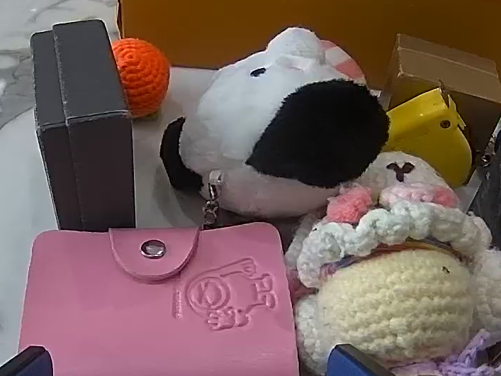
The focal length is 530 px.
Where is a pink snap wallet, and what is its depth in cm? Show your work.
Location: (161, 322)
Endpoints: (20, 326), (292, 317)
Span in pixels = sqrt((292 - 20)**2 + (326 - 317)**2) = 272 px
Physical span ~ 9.9 cm
Depth = focal length * physical span / span in pixels = 530 * 9.9 / 272 = 19.3 cm
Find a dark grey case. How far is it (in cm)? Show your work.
Location: (84, 123)
Endpoints: (36, 132), (132, 121)
Span in pixels = sqrt((132 - 36)**2 + (132 - 121)**2) = 97 px
Physical span ~ 3.4 cm
Depth = focal length * physical span / span in pixels = 530 * 3.4 / 97 = 18.6 cm
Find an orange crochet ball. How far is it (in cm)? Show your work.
Location: (144, 69)
Endpoints: (135, 38), (156, 115)
Span in pixels = sqrt((156 - 135)**2 + (115 - 38)**2) = 80 px
Physical span ~ 4.1 cm
Depth = focal length * physical span / span in pixels = 530 * 4.1 / 80 = 27.2 cm
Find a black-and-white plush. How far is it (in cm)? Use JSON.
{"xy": [281, 131], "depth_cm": 18.4}
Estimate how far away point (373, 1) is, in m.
0.264
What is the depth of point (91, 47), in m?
0.204
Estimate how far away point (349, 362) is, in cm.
12.1
